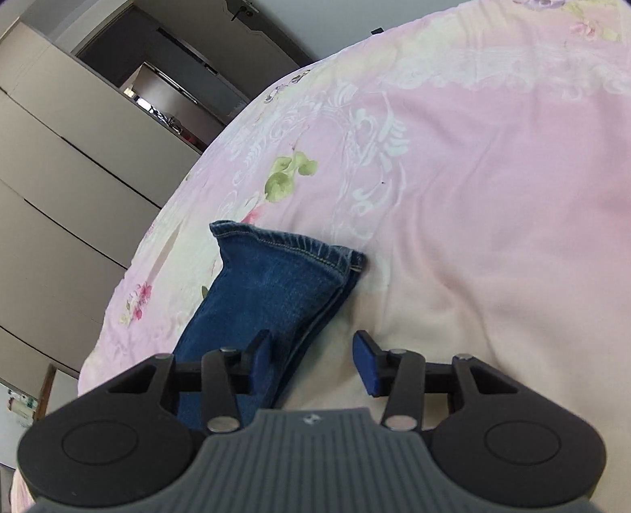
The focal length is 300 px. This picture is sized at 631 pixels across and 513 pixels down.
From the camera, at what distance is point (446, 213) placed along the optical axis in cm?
16.5

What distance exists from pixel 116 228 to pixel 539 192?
1.91m

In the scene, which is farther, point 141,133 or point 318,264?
point 141,133

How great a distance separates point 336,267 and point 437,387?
8.6 cm

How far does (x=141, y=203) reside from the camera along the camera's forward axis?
62.29 inches

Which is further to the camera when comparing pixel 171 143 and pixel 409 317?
pixel 171 143

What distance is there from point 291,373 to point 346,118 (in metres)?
0.26

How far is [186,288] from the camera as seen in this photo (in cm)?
33.2

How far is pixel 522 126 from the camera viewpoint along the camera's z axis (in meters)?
0.16

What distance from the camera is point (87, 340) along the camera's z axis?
4.838 ft

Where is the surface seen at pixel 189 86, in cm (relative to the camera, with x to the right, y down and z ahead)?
(-180.5, -247.2, 359.4)

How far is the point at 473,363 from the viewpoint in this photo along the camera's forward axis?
3.23 inches

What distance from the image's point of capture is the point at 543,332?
0.10 m

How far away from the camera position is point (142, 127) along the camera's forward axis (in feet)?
4.88

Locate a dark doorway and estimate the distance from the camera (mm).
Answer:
[188,62], 3508 mm

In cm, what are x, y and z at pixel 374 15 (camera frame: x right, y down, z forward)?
(35.0, -143.8, 135.1)

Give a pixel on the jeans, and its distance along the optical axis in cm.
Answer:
[272,292], 16.9 cm

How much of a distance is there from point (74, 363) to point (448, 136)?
7.303 feet

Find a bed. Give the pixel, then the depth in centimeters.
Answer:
[499, 195], 14.7 centimeters

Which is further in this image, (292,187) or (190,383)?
(292,187)
